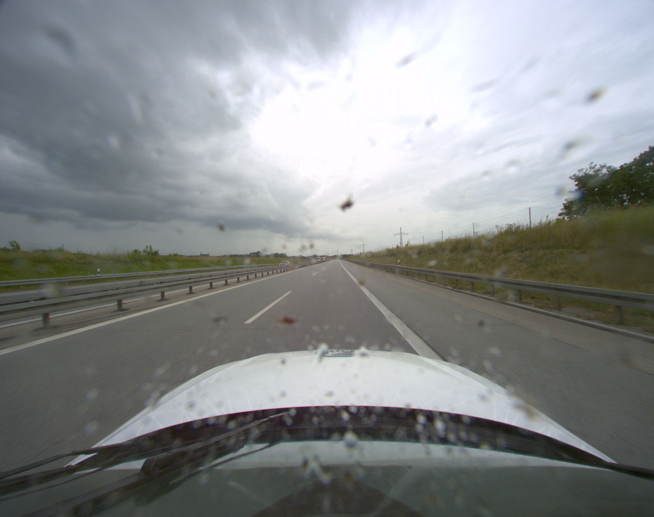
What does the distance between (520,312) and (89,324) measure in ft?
36.7

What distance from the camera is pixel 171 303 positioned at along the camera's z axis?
8935mm

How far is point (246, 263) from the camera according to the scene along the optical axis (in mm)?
63547

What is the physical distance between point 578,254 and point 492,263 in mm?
3892

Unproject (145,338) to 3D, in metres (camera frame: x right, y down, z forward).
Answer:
(-3.70, 1.60, 4.87)

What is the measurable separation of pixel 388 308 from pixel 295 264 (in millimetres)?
38722

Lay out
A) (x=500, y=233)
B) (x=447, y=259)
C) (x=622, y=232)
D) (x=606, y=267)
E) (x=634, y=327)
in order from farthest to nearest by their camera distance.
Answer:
(x=447, y=259) > (x=500, y=233) > (x=622, y=232) > (x=606, y=267) > (x=634, y=327)

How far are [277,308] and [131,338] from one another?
12.1 ft

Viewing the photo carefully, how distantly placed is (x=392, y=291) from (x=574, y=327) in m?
6.46

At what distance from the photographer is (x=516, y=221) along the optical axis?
1383 centimetres

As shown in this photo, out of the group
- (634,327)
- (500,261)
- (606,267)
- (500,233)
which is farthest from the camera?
(500,233)

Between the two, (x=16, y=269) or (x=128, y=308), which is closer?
(x=128, y=308)

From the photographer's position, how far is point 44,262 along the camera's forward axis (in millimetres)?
20578

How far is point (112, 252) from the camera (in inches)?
1072

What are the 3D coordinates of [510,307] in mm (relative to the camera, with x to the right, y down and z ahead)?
(5252, 1471, 7197)

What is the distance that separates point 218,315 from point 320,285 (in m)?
7.98

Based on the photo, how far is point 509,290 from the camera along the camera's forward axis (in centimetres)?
886

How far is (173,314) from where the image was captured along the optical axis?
276 inches

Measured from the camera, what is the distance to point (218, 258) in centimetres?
5199

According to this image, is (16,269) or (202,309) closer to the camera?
(202,309)

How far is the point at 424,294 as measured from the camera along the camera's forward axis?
1011 cm

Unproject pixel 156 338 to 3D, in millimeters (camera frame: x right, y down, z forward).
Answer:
(-3457, 1593, 4830)

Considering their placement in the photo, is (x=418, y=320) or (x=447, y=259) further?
(x=447, y=259)
